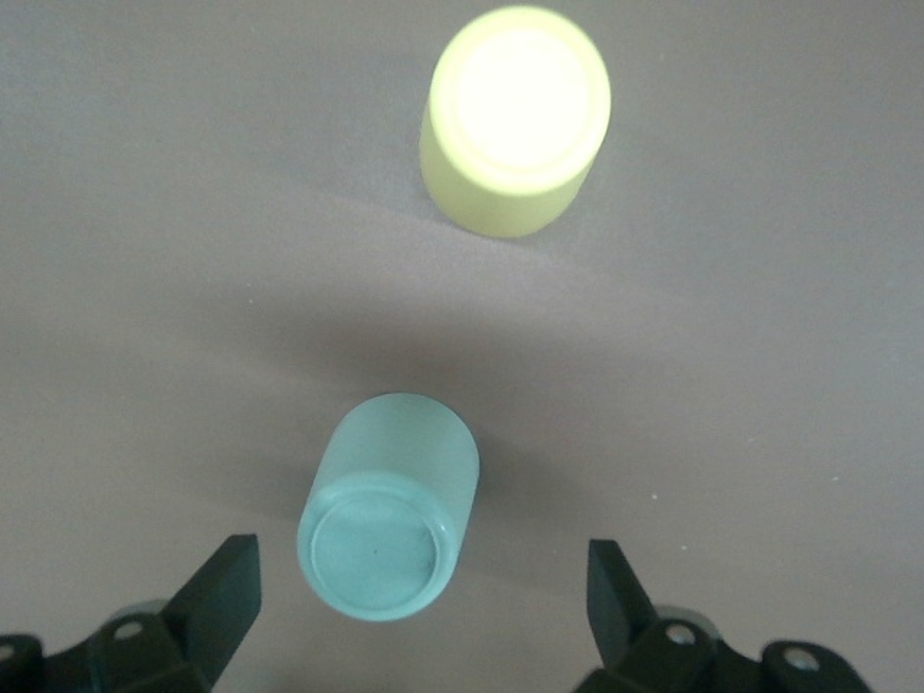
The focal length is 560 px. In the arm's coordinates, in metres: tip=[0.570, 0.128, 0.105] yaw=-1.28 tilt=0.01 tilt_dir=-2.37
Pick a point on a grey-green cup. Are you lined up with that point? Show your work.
Grey-green cup: at (390, 527)
Where the gripper would land: (432, 514)
Gap right in the image ≈ -0.014 m
Gap up in the image ≈ -0.005 m
Image right, in the arm's axes = (cos(yaw), sin(yaw)) = (cos(-1.28), sin(-1.28)) = (0.287, -0.958)
Image up, in the arm's axes = (-sin(yaw), cos(yaw)) = (0.958, 0.287)
Move = gap right × image right + gap up × image up = -0.014 × (0.287, -0.958) + (-0.005) × (0.958, 0.287) = (-0.009, 0.012) m
Goal = tip + move = (0.570, 0.128) + (-0.009, 0.012) = (0.561, 0.140) m
Length of the move = √((-0.009)² + 0.012²) = 0.015 m
Lined up (within 0.02 m)? 0.015 < 0.02, so yes
